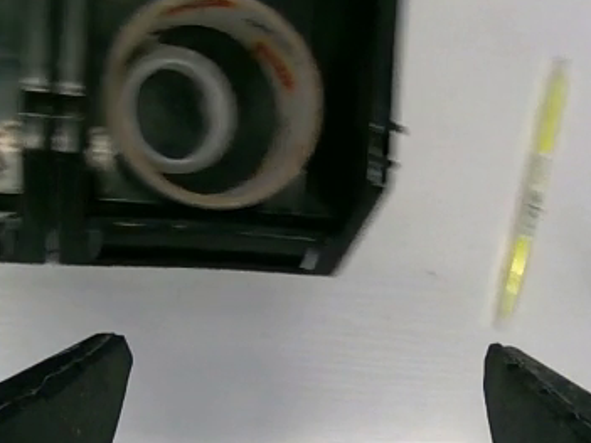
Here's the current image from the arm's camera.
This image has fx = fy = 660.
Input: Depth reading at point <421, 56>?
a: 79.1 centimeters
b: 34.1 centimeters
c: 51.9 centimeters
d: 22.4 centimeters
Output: b
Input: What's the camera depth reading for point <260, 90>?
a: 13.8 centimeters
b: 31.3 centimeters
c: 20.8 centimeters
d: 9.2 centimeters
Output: b
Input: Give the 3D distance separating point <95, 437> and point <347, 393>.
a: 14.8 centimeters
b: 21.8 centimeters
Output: b
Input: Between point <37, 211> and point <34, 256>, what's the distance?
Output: 2.8 centimeters
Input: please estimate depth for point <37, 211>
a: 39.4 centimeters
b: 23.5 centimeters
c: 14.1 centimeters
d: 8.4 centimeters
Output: b
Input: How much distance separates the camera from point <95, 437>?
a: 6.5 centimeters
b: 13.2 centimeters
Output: b
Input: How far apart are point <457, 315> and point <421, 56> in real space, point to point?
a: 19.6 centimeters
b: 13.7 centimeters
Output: b
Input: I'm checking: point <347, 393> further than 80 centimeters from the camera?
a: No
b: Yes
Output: a
